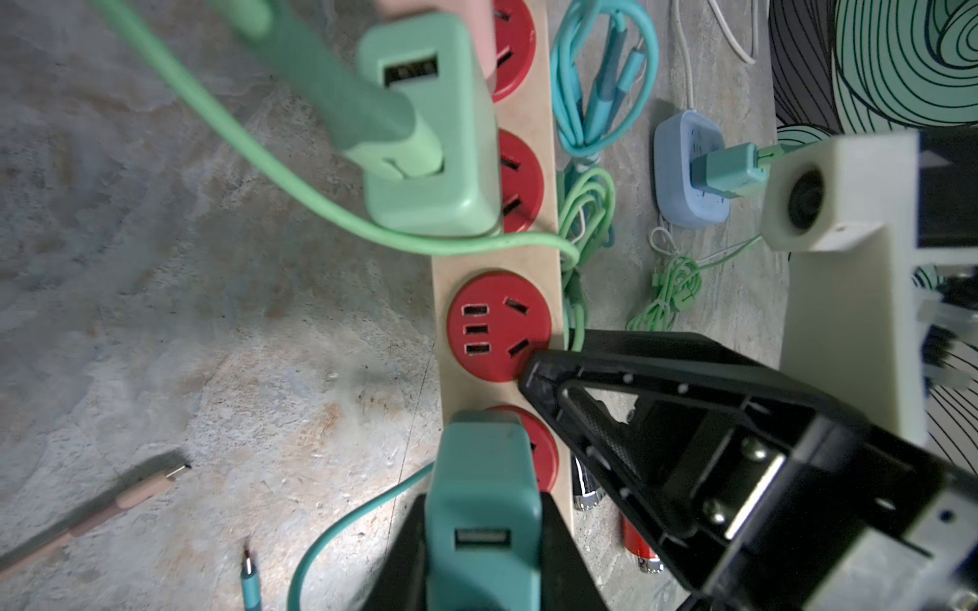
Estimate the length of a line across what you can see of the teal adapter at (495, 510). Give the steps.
Real size ≈ 2.6 cm
Opposite edges: (425, 510), (542, 510)
Size in pixels = 542 - 425 = 117 px
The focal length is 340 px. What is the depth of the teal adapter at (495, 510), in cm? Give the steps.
Depth = focal length × real size / size in pixels = 340 × 2.6 / 117 = 7.6 cm
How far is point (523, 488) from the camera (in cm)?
7.8
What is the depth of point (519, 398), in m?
0.126
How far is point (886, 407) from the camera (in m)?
0.102
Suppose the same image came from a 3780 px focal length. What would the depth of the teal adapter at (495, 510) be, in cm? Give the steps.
Depth = focal length × real size / size in pixels = 3780 × 2.6 / 117 = 84.0 cm
